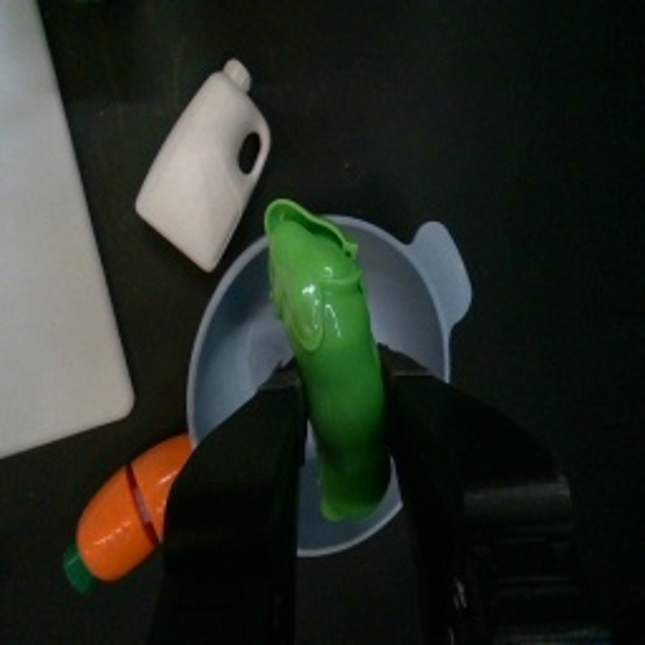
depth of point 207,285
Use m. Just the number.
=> 0.219
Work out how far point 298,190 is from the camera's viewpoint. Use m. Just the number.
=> 0.222
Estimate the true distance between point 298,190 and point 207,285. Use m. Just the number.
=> 0.064
